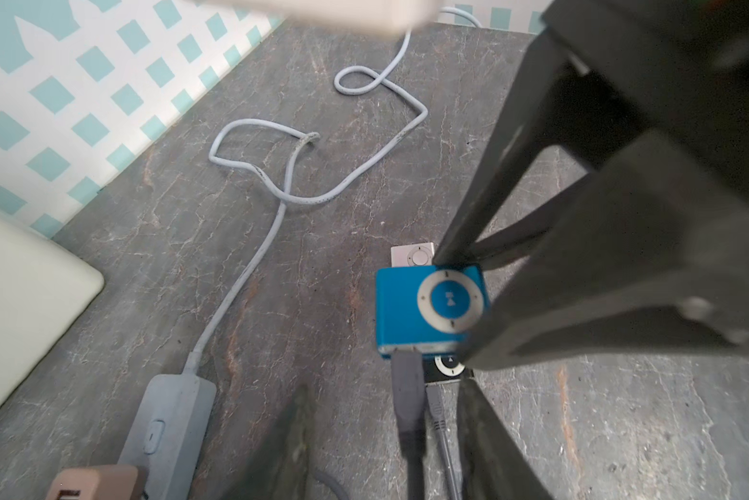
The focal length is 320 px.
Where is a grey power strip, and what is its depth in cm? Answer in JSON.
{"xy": [163, 443], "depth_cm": 22.2}
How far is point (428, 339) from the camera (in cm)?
10.5
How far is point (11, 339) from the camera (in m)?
0.266
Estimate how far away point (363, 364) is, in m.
0.256
